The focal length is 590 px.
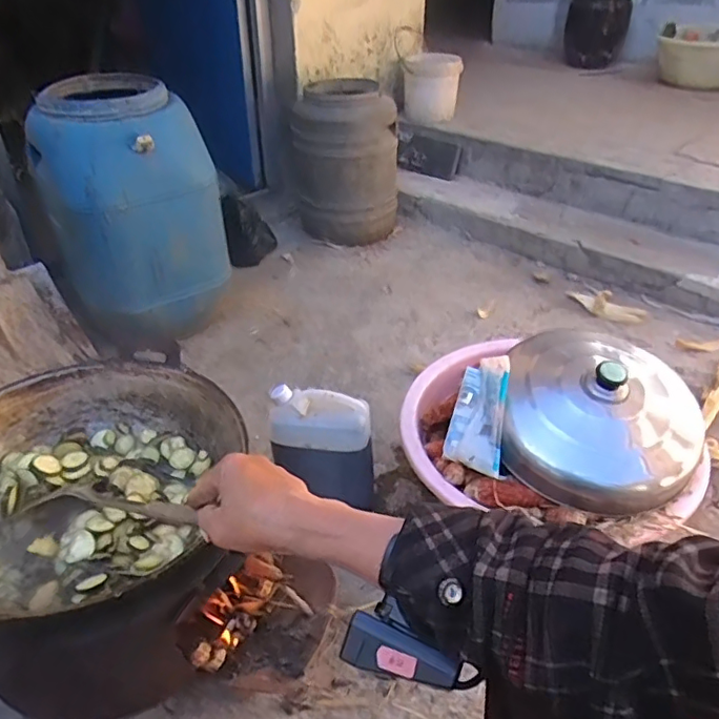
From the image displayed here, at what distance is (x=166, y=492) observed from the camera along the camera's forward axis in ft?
2.151

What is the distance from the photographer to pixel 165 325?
1.338 metres

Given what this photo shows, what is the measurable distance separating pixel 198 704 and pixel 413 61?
6.296ft

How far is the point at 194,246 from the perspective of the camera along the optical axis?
1273 millimetres

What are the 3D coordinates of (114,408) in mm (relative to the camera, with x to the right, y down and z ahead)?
(-312, 62, 753)

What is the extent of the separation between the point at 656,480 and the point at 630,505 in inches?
2.10

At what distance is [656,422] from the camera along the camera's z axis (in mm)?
882

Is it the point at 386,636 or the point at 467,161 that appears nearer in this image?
the point at 386,636

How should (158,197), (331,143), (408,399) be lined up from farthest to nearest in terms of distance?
1. (331,143)
2. (158,197)
3. (408,399)

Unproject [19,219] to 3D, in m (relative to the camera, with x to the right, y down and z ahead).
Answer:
(-0.793, -0.327, 1.383)

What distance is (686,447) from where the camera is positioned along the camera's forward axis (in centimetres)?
89.7

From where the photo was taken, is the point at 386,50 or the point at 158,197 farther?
the point at 386,50

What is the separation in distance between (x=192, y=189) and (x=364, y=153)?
0.605m

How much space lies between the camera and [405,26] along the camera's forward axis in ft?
6.546

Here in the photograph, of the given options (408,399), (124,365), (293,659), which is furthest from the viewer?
(408,399)

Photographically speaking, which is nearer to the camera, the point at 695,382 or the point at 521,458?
the point at 521,458

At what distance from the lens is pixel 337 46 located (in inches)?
71.96

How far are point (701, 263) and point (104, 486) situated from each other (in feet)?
4.916

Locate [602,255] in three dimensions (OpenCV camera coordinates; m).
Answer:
(0.662, -0.282, 1.614)

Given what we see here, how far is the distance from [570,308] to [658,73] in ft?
4.748

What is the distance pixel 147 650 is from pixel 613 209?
1.658 m

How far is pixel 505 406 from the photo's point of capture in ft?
2.679

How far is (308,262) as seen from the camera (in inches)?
68.56
